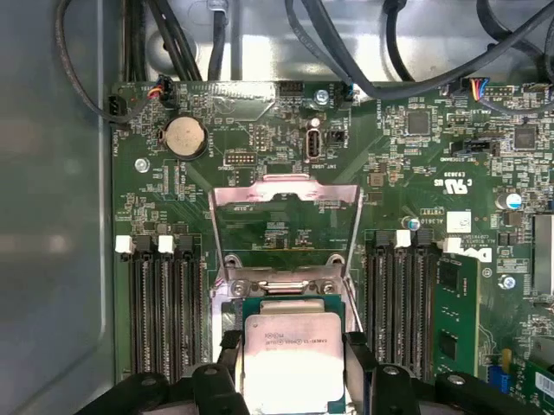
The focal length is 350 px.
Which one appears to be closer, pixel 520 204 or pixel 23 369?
pixel 23 369

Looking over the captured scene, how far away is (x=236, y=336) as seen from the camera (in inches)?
5.69

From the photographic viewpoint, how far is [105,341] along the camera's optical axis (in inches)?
6.89

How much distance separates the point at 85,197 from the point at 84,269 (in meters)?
0.03

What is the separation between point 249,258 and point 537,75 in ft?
0.62

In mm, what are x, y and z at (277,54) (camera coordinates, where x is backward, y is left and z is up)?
(-194, -1, 89)

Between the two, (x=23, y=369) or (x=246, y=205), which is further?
(x=246, y=205)

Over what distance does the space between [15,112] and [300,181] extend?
0.402 feet

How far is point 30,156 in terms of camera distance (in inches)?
4.84

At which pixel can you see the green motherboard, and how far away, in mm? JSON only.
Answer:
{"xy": [173, 186], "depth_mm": 181}

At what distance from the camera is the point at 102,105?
0.564 ft

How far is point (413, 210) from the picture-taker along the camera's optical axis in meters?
0.18

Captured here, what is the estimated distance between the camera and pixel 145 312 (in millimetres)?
181

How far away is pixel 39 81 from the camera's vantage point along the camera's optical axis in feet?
0.42

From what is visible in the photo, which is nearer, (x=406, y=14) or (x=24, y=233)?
(x=24, y=233)

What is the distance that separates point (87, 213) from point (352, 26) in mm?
173

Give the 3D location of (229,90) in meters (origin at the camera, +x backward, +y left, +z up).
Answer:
(-0.180, 0.024, 0.064)

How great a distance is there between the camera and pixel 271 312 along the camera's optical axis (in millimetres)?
154

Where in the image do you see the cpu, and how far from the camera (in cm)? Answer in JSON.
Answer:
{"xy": [292, 358], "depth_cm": 14.9}
